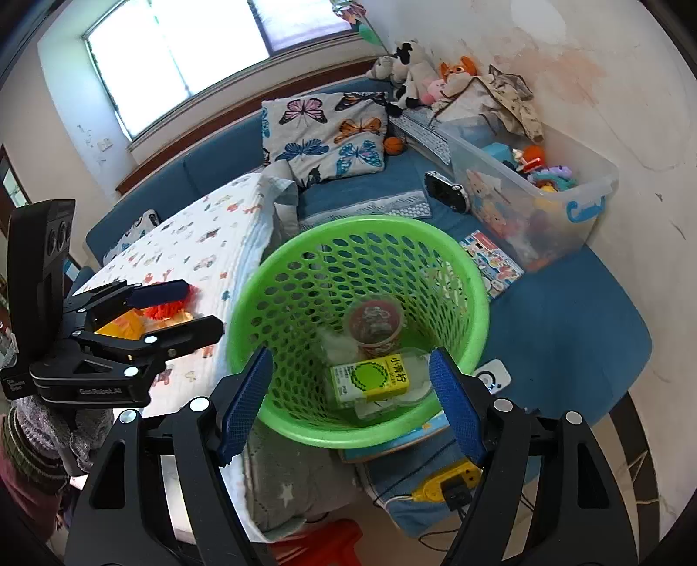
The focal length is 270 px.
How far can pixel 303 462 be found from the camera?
0.273m

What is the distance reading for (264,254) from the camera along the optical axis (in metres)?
0.377

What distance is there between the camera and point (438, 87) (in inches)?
31.59

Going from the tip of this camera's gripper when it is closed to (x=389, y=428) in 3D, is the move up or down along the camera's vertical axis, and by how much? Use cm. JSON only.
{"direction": "down", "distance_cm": 7.1}

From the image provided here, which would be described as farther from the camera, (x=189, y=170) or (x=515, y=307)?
(x=189, y=170)

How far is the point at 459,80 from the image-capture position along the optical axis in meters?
0.678

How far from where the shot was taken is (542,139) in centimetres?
52.6

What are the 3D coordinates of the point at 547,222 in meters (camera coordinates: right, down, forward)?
(0.395, -0.118, 0.424)

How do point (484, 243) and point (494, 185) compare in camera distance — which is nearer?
point (494, 185)

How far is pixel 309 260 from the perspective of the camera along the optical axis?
35.9 centimetres

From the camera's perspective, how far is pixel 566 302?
1.507 ft

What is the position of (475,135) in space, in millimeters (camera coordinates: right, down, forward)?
(359, -419, 632)

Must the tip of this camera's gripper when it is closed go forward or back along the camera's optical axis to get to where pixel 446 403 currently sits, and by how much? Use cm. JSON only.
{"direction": "back", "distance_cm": 4.1}

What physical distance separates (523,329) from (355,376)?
1.214 ft

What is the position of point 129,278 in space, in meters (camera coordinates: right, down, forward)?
(-0.526, -0.006, 0.478)

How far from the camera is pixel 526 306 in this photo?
491 millimetres

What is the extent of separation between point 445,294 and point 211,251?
14.64 inches

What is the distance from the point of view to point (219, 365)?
0.256 m

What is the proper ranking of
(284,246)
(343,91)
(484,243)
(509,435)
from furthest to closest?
(343,91)
(484,243)
(284,246)
(509,435)

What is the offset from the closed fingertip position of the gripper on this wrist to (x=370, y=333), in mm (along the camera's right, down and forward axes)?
(31, 50, 309)

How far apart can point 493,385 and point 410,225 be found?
338 millimetres

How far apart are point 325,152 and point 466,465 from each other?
1163 millimetres

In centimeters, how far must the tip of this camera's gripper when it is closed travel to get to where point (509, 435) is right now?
8.5

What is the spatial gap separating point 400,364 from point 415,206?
0.582 m

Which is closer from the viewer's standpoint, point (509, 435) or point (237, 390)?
point (509, 435)

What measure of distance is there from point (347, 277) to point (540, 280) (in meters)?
0.464

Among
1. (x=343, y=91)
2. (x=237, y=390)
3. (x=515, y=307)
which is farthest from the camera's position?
(x=343, y=91)
